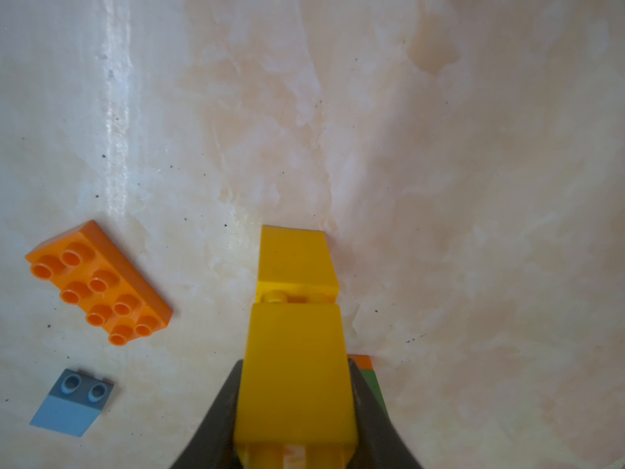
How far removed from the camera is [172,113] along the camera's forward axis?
98 mm

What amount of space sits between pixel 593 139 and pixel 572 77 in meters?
0.035

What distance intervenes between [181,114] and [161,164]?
0.022 meters

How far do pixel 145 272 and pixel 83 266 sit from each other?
26 mm

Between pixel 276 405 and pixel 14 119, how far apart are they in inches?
5.31

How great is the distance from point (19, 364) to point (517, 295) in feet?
1.063

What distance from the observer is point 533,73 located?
0.113 m

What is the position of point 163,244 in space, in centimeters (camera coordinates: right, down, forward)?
(-7.6, 0.4, 12.7)

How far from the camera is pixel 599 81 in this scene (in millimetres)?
120

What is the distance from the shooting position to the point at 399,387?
0.225m

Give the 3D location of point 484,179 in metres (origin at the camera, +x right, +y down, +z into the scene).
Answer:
(0.084, -0.025, 0.136)

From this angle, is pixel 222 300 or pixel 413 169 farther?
pixel 222 300

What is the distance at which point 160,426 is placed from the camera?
0.690 ft

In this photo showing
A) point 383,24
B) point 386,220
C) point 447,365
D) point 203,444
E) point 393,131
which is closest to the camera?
point 203,444

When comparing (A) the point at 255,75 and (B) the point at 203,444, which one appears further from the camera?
(A) the point at 255,75

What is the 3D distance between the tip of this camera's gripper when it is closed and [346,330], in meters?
0.089

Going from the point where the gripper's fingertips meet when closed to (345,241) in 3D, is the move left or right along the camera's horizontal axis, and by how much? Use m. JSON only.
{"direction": "right", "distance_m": 0.024}

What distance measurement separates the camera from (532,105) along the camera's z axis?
120mm

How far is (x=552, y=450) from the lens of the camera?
340 millimetres

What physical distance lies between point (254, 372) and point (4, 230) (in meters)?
0.140

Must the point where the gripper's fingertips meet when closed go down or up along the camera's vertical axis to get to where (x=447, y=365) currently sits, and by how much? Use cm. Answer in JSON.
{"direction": "down", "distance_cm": 4.7}

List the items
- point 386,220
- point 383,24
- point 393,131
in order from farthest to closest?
point 386,220, point 393,131, point 383,24

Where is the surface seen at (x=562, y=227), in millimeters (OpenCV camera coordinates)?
(140, -4, 160)

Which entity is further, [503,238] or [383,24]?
[503,238]

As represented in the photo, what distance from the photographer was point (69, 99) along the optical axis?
0.090 m

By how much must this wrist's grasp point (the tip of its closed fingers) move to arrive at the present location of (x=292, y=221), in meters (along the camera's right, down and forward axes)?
(-0.003, -0.054, 0.035)

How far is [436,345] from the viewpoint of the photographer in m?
0.202
